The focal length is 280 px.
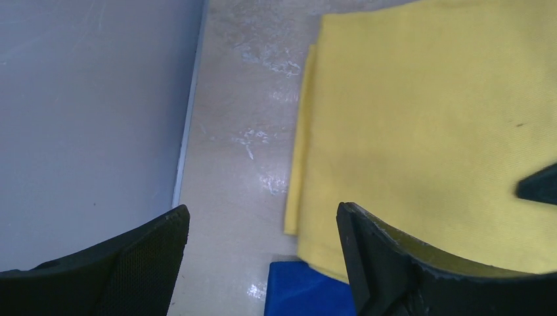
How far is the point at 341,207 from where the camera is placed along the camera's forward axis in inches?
5.55

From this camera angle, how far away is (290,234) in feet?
1.057

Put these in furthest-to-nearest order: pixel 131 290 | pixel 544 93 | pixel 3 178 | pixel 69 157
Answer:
pixel 544 93, pixel 69 157, pixel 3 178, pixel 131 290

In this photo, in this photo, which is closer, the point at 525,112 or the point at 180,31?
the point at 525,112

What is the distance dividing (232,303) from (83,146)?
22.5 cm

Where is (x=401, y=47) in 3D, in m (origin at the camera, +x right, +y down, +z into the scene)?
(0.130, -0.121, 0.307)

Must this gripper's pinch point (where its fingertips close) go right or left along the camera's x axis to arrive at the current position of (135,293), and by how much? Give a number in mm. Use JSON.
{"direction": "left", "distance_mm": 39}

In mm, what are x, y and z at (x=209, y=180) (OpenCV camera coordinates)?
(-86, 25, 334)

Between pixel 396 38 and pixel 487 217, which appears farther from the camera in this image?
pixel 396 38

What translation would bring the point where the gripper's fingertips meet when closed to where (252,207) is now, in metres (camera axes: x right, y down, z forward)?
(-0.027, 0.031, 0.180)

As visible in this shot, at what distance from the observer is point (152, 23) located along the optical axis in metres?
0.280

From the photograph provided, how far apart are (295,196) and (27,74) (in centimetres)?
24.8

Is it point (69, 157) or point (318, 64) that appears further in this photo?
point (318, 64)

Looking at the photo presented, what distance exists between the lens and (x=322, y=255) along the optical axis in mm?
304

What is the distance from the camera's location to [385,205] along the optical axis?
11.58 inches

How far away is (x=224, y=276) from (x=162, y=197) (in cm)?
11.8

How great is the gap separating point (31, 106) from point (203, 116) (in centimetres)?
17.6

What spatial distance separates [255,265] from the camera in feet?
1.059

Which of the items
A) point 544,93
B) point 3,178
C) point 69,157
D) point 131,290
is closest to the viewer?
point 131,290

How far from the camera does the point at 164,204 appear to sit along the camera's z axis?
33.7 centimetres

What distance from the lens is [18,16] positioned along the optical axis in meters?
0.168

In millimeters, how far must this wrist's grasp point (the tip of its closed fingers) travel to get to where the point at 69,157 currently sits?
166

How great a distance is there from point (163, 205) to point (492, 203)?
1.137ft

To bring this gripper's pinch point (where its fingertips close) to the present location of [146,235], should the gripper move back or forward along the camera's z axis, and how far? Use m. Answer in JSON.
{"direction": "back", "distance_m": 0.051}

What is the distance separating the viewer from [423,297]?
64 millimetres

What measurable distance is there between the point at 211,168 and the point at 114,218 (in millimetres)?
111

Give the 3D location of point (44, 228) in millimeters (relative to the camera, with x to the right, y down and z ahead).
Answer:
(-168, 49, 199)
